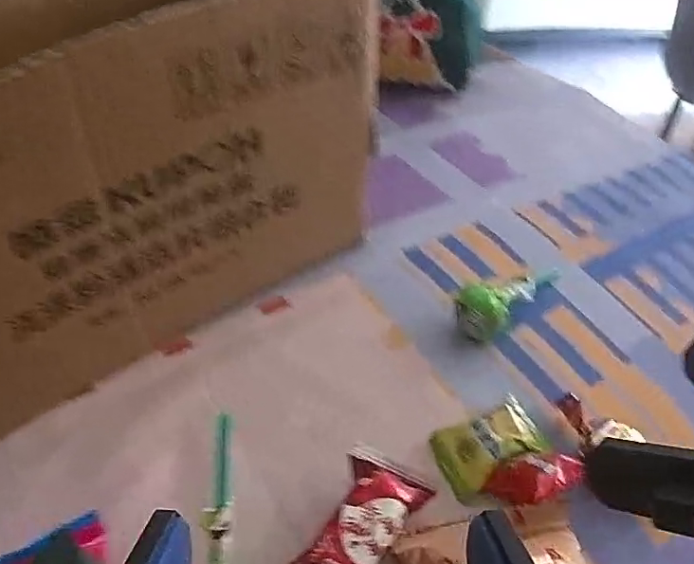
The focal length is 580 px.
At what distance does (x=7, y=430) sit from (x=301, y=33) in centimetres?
20.4

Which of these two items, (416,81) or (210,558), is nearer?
(210,558)

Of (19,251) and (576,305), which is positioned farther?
(576,305)

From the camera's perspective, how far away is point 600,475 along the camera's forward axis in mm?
124

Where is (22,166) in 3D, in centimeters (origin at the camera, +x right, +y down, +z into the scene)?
(-10.2, -4.0, 16.4)

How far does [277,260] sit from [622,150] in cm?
28.6

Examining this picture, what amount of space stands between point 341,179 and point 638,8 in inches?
117.86

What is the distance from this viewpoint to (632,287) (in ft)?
0.949

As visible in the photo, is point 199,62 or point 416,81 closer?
point 199,62

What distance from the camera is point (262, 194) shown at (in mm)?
240

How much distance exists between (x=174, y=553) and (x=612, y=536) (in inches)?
6.64

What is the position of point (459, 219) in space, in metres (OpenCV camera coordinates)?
(0.064, -0.036, 0.328)

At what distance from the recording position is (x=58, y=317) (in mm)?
206

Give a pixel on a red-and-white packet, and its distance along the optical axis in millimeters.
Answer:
(359, 539), 173 millimeters

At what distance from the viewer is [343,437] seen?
0.223 m

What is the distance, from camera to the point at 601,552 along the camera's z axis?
0.605 feet

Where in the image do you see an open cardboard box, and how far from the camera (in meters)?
(108,174), 0.187 meters

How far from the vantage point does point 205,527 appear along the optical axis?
194mm

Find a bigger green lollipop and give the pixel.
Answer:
[478,309]

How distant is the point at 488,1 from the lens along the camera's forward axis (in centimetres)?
208.7
